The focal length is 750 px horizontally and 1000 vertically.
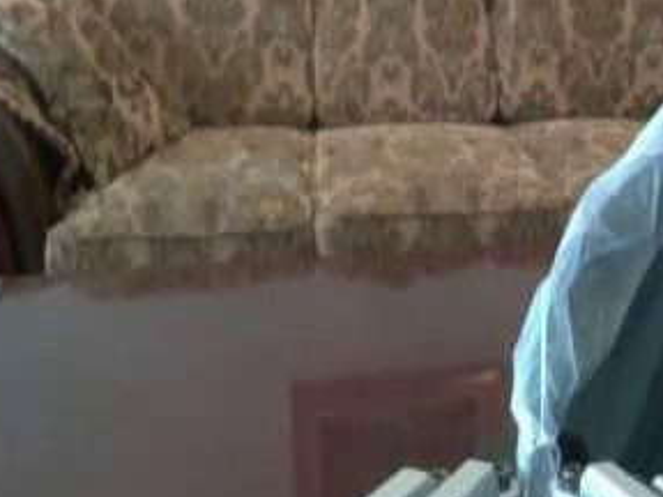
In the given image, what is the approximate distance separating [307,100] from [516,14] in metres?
0.638

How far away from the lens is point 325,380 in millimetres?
994

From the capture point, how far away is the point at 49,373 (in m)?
1.036

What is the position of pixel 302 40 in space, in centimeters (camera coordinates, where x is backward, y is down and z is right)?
(-215.5, -44.2, -7.6)

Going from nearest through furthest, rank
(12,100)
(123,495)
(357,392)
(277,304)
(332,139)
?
(123,495), (357,392), (277,304), (12,100), (332,139)

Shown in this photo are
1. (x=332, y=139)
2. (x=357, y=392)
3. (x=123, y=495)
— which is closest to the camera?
(x=123, y=495)

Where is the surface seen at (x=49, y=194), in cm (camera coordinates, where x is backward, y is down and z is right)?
(-169.7, -8.8, -56.8)

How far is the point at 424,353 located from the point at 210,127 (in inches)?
49.29

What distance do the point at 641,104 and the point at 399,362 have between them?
57.97 inches

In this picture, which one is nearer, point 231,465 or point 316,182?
point 231,465

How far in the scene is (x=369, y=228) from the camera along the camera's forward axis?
1.623 metres

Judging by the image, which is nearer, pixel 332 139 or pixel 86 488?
pixel 86 488

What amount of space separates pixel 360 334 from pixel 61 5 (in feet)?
3.537

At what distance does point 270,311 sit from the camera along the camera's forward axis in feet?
3.809

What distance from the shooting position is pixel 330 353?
1.046m

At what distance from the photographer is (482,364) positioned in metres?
0.995

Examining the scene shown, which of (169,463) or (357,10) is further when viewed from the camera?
(357,10)

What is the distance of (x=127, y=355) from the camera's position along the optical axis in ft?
3.521

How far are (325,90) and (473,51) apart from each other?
1.431ft

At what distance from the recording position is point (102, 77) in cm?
181.1

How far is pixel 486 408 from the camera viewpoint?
911 mm

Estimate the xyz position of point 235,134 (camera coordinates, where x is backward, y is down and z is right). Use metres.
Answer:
(-2.066, -0.229, -0.243)

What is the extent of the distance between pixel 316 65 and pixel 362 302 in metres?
1.087
